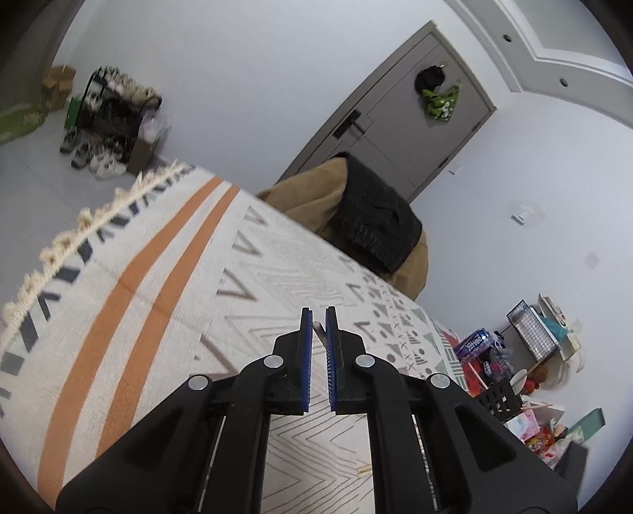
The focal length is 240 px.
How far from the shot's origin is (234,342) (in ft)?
0.597

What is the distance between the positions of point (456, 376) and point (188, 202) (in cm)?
61.1

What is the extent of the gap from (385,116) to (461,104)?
653 millimetres

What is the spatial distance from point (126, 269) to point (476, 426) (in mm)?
223

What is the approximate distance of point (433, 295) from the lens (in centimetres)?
123.3

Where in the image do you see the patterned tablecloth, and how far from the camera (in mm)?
(158, 316), 147 mm

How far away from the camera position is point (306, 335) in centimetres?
9.6

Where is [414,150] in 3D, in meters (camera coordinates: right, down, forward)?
(0.711, -0.740, 1.547)

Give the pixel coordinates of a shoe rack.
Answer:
(111, 119)

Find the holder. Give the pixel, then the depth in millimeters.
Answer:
(499,399), 257 millimeters

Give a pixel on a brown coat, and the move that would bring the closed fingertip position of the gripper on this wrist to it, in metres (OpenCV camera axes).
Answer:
(317, 198), offset (0.002, -0.159, 0.409)

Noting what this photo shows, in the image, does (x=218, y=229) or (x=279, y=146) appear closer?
(x=218, y=229)

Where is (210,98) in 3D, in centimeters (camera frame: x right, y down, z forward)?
(-66.5, -97.7, 120.1)

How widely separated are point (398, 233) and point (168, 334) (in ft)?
1.905

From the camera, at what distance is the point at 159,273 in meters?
0.170

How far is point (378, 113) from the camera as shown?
137.7 cm

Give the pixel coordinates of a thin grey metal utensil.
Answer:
(319,331)

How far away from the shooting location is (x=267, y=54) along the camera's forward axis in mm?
1084

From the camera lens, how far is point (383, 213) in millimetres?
588

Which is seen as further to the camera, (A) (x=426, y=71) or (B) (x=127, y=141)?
(A) (x=426, y=71)

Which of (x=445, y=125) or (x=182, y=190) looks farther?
(x=445, y=125)

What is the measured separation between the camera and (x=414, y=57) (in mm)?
1130
